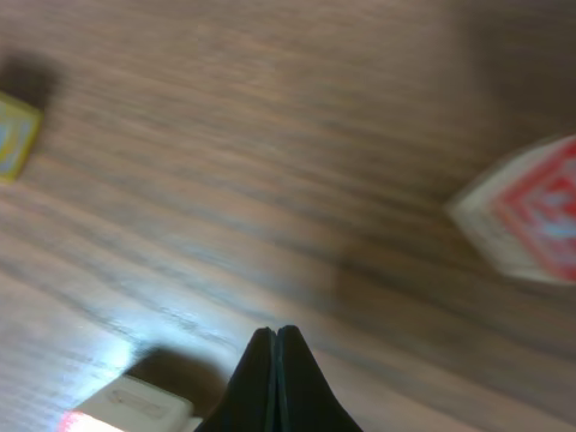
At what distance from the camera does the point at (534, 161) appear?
Depth: 0.109 m.
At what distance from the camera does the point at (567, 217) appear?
Depth: 0.104 m.
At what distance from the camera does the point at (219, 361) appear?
Depth: 0.140 m.
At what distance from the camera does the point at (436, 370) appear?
Depth: 0.135 m.
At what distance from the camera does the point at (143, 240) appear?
Depth: 0.144 m.
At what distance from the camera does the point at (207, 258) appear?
Depth: 0.142 m.
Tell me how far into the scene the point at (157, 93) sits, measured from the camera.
0.146 m, roughly.
